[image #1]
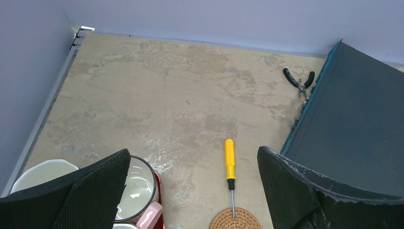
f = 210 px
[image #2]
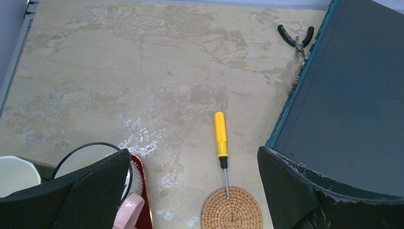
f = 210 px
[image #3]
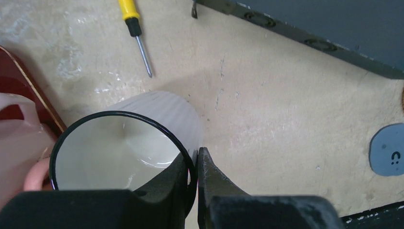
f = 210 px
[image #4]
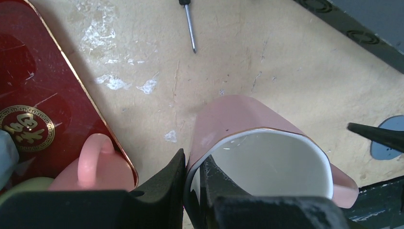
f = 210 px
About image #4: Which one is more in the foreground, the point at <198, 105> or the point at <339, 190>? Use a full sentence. Weighing the point at <198, 105> against the point at <339, 190> for camera distance, the nearer is the point at <339, 190>.
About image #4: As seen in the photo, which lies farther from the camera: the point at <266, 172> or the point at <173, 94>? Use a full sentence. In terms of distance to the camera, between the point at <266, 172> and the point at <173, 94> the larger belongs to the point at <173, 94>.
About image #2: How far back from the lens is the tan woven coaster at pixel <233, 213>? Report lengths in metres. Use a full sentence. Along the camera's viewing axis, the tan woven coaster at pixel <233, 213> is 0.322 metres out.
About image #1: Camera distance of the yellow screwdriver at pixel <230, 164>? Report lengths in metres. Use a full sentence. Measured from the camera, the yellow screwdriver at pixel <230, 164> is 0.395 metres away.
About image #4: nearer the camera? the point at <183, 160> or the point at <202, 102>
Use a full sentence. Looking at the point at <183, 160> and the point at <202, 102>, what sits nearer the lens is the point at <183, 160>.
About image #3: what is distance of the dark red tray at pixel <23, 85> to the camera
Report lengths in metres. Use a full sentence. The dark red tray at pixel <23, 85> appears at a camera distance of 0.237 metres.
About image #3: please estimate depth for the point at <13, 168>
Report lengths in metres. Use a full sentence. The distance from the camera to the point at <13, 168> is 0.181 metres.
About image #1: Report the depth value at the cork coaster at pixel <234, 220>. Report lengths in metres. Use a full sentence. From the look of it, the cork coaster at pixel <234, 220> is 0.360 metres from the camera.
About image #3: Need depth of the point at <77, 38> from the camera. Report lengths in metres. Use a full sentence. In camera coordinates, the point at <77, 38> has a depth of 0.242 metres.
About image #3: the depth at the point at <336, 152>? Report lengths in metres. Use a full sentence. From the lens, the point at <336, 152> is about 0.297 metres away.
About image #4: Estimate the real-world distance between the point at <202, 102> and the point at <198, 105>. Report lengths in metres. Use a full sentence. A string stretched from the point at <202, 102> to the point at <198, 105> would measure 0.005 metres.
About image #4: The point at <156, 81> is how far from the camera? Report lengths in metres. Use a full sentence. The camera is separated from the point at <156, 81> by 0.239 metres.
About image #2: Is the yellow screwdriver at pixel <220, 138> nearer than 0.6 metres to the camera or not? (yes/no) yes
